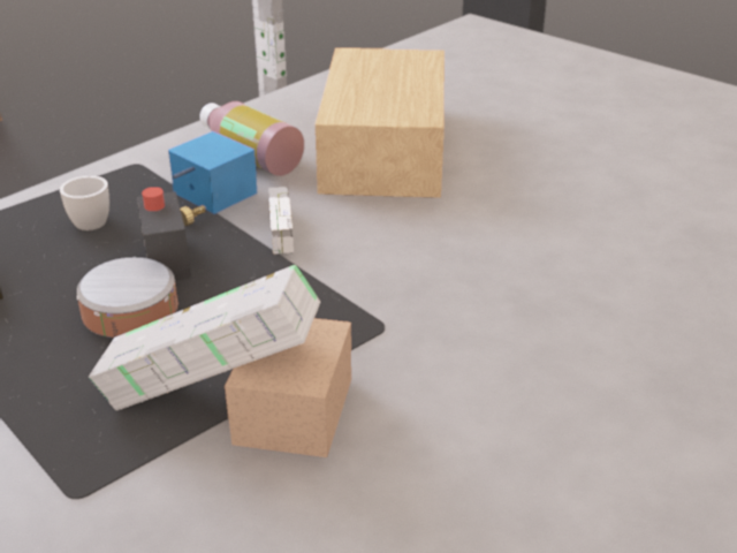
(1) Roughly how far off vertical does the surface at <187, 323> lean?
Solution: 60°.
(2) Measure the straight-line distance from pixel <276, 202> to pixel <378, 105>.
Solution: 16.9 centimetres.
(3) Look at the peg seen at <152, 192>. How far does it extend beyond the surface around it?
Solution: 1.5 centimetres.
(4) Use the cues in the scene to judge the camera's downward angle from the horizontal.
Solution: 34°.
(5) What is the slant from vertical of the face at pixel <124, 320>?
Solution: 0°.
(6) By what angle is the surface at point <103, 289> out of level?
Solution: 0°.
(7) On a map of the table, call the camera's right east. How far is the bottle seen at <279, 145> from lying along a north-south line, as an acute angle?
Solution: 45°.
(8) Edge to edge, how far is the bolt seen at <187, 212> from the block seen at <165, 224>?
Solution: 1.9 centimetres.
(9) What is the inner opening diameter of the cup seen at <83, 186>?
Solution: 4.2 centimetres.
